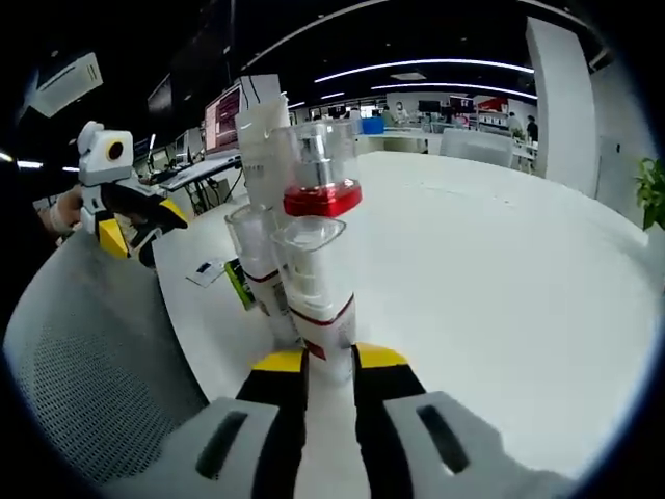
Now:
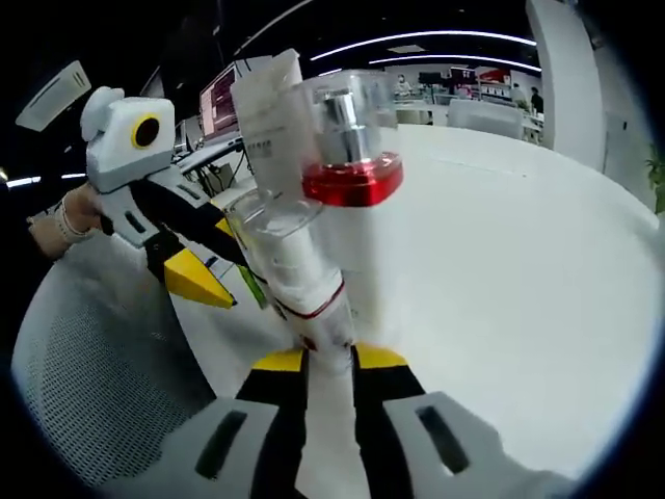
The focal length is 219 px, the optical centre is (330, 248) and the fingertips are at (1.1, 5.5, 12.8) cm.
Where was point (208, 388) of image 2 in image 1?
[195, 384]
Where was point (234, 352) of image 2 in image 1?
[222, 353]
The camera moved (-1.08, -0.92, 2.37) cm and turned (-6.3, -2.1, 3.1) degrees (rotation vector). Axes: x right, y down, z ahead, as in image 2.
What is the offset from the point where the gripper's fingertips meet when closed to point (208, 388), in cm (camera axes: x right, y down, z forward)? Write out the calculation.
Match in image 1: (195, 384)
Lens distortion: too large to triangulate
Estimated depth ≈ 14.3 cm
Right of the camera ≈ -10.8 cm
Down from the camera ≈ 12.4 cm
Offset = (right, down, depth) - fingertips = (-10.8, 12.4, 14.3) - (1.1, 5.5, 12.8) = (-11.9, 6.9, 1.5) cm
Between the fingers? no
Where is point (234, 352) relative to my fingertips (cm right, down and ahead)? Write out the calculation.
Match in image 1: (222, 353)
Lens distortion: too large to triangulate
Estimated depth ≈ 16.6 cm
Right of the camera ≈ -8.5 cm
Down from the camera ≈ 9.3 cm
Offset = (right, down, depth) - fingertips = (-8.5, 9.3, 16.6) - (1.1, 5.5, 12.8) = (-9.6, 3.8, 3.8) cm
Between the fingers? no
